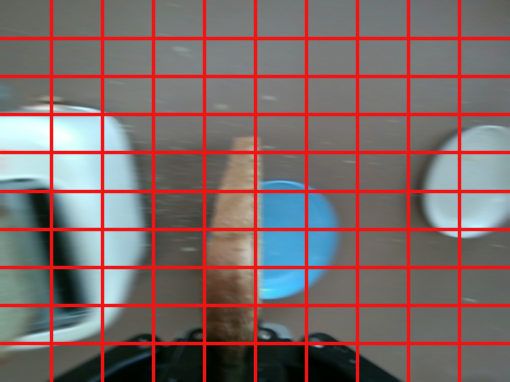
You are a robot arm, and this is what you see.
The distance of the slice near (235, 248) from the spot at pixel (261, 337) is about 4 cm.
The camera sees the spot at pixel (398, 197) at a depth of 52 cm.
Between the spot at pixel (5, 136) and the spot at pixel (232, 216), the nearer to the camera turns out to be the spot at pixel (232, 216).
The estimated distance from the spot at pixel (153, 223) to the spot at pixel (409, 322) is 53 cm.
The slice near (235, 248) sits 11 cm from the camera.
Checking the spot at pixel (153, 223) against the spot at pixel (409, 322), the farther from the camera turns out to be the spot at pixel (409, 322).
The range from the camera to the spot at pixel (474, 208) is 54 cm.
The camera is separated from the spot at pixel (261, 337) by 12 cm.
